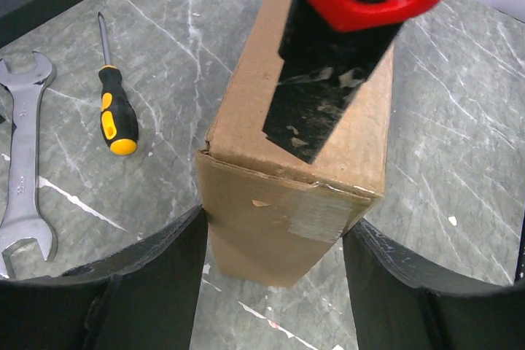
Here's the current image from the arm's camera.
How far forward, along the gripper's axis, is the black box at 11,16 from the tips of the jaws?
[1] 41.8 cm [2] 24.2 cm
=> 2
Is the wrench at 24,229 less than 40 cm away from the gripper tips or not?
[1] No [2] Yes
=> 2
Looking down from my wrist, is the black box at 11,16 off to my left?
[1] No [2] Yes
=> 2
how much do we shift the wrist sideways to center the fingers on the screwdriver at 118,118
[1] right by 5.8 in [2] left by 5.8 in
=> 2
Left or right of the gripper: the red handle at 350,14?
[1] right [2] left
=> 1
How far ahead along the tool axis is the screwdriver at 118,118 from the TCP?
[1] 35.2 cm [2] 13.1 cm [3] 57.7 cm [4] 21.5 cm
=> 2
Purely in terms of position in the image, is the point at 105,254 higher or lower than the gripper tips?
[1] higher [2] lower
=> 2
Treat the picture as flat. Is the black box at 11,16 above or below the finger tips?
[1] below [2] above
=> 2
